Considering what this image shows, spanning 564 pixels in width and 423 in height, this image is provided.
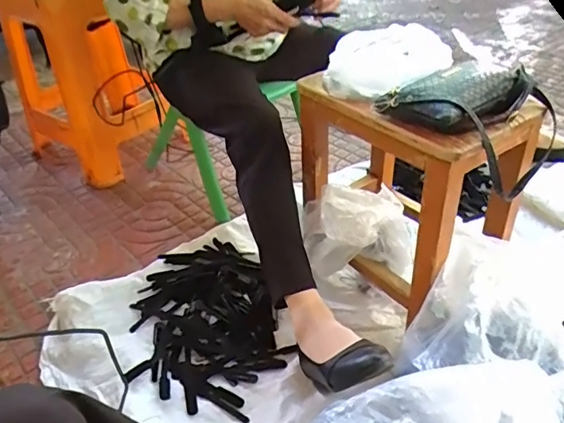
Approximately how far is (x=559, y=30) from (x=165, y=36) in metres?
1.57

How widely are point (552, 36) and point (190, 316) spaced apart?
1.69 m

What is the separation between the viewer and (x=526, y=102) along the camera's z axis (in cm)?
68.2

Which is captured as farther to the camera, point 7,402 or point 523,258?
point 523,258

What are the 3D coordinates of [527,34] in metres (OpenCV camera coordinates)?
(0.924, -0.668, 1.869)

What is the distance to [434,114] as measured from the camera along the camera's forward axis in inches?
24.05

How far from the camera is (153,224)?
1.17 m

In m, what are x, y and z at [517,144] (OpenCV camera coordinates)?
(0.334, -0.095, 0.703)

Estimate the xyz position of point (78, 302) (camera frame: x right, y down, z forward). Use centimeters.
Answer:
(-36.7, 16.4, 89.2)

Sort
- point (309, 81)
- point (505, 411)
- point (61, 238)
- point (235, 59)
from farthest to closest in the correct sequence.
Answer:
point (61, 238), point (235, 59), point (309, 81), point (505, 411)

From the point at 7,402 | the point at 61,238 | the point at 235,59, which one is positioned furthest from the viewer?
the point at 61,238

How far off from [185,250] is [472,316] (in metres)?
0.60

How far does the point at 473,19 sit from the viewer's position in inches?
81.17

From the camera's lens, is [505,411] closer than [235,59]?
Yes

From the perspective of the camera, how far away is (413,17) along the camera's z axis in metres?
2.10

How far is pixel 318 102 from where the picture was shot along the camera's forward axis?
0.77 m

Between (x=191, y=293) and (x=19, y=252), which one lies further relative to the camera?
(x=19, y=252)

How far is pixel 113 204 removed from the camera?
123.0cm

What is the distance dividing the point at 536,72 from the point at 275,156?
1.18 meters

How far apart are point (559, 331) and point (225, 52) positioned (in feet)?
2.49

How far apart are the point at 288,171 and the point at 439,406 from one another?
45.9cm

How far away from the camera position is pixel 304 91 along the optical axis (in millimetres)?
779

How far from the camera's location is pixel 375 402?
571mm
